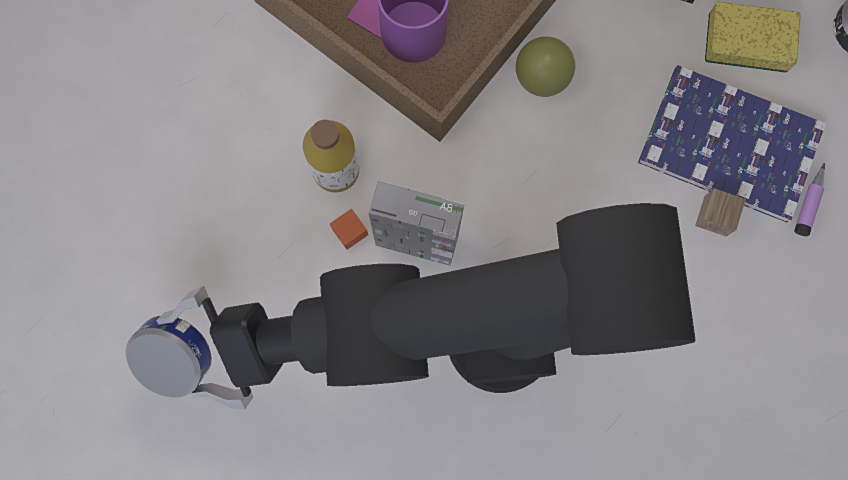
the ball at <545, 66> z distance from camera: 116.8 cm.
the surface at <199, 55> depth value: 124.3 cm.
depth of the cube at <720, 212>: 116.5 cm.
depth of the book at <732, 143>: 120.8 cm.
the surface at <798, 24>-the surface at <634, 227> closer to camera: The surface at <634, 227>.
the bottle at <331, 155> z-depth: 109.1 cm.
depth gap the surface at <430, 31> vs the surface at <579, 289>: 39.9 cm.
the surface at <373, 4> depth (from camera): 125.1 cm.
